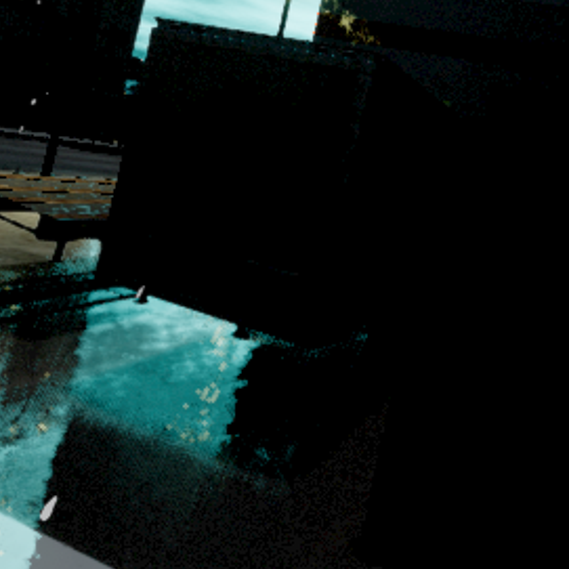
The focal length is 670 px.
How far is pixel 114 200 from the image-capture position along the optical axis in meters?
7.39

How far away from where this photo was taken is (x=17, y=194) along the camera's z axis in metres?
9.50

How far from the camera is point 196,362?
31.1 feet

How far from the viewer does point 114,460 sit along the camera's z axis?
260 inches

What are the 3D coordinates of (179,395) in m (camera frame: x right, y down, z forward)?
(-1.15, 1.14, 8.29)

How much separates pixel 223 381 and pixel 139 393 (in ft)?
3.99

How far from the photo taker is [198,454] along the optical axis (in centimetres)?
701

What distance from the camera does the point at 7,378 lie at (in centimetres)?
785

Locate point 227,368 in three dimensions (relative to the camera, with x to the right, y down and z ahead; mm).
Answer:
(-700, 985, 9483)

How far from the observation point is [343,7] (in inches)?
1006

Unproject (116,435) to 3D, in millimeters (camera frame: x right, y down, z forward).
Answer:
(-1548, 1317, 7072)

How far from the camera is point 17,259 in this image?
11.8 meters

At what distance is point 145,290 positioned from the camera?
23.8 ft
